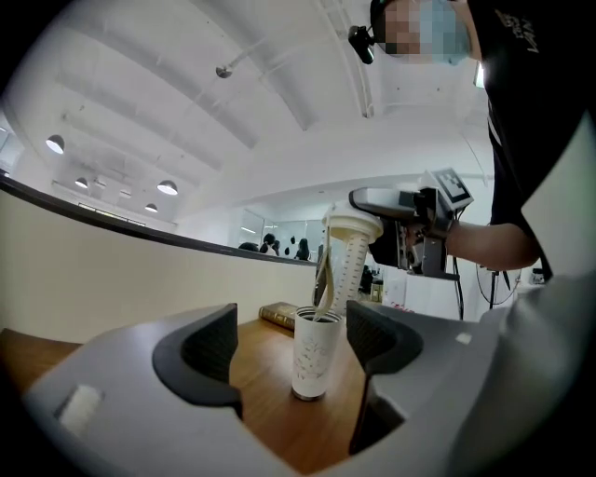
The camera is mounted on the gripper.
Measure how much further back the point at x=228, y=140 is relative to the point at x=415, y=295. Give it in centimeters. Round it.
The point at x=228, y=140 is farther by 111 cm.
In this picture, how far from the camera is the point at x=277, y=359 (centimeters)? Round it.
That's 30 cm.
Is the bottle at x=311, y=359 less than 10 cm from the camera? (yes/no)
No
Of the point at x=307, y=125 and the point at x=283, y=205, which sits deeper in the scene?
The point at x=283, y=205 is further away.
how far away is the point at x=237, y=230 from the camera in this shot
Give it in centimeters. Round it.
The point at x=237, y=230 sits about 340 cm away.
How far is the point at x=265, y=344 from where the picture was taken (centimeters)? Round it.
I'd estimate 36 cm.
